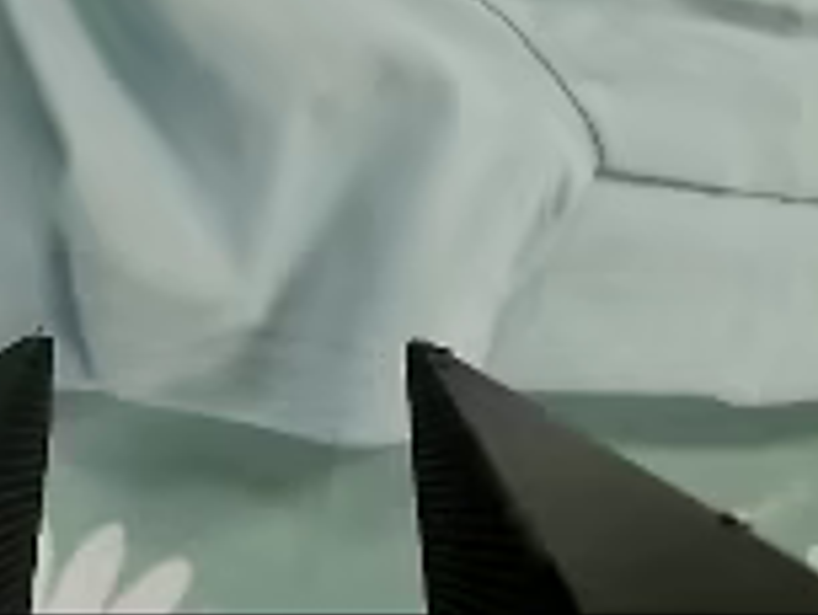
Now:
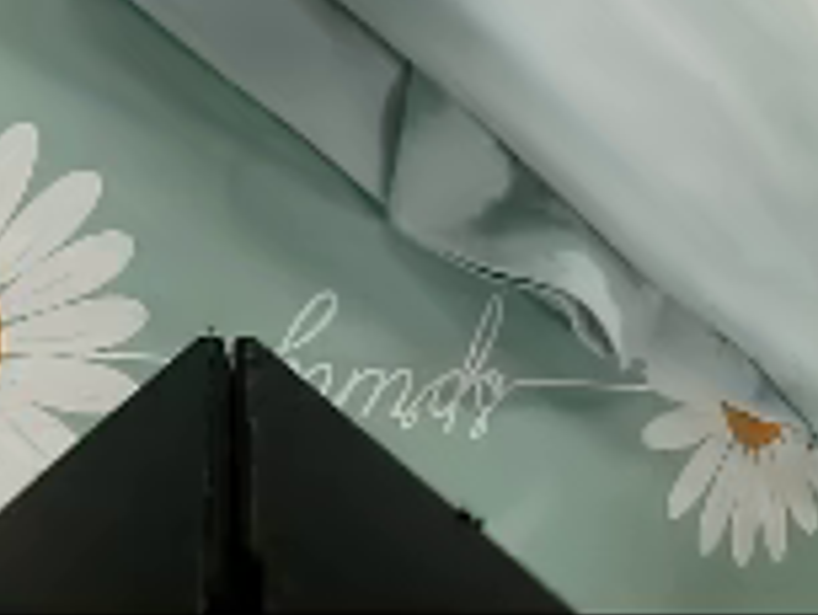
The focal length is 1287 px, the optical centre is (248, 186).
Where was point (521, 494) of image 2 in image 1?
out of view
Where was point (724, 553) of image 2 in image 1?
out of view
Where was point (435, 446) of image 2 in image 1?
out of view
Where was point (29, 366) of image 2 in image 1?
out of view
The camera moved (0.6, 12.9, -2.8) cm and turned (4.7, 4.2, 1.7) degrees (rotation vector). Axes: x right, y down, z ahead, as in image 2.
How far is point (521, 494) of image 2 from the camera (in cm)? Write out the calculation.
In image 1: out of view, so can't triangulate
Depth by eye ≈ 42.4 cm
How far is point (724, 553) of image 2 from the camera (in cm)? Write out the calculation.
In image 1: out of view, so can't triangulate
Depth by eye ≈ 47.4 cm
